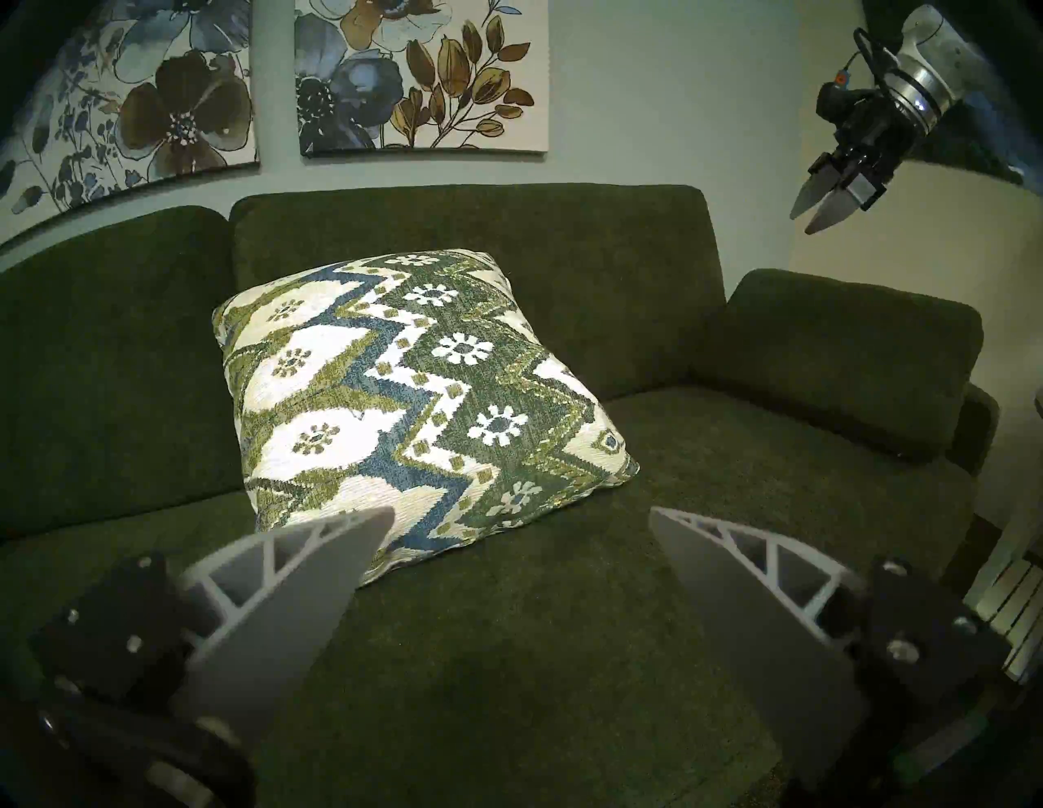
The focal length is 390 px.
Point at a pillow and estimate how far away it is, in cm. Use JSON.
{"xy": [392, 380], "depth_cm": 36.0}
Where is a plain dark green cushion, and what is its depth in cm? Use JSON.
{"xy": [874, 363], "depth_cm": 52.9}
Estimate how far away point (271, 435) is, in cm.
33.9
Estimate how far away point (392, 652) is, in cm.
30.7
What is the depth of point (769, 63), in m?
1.160
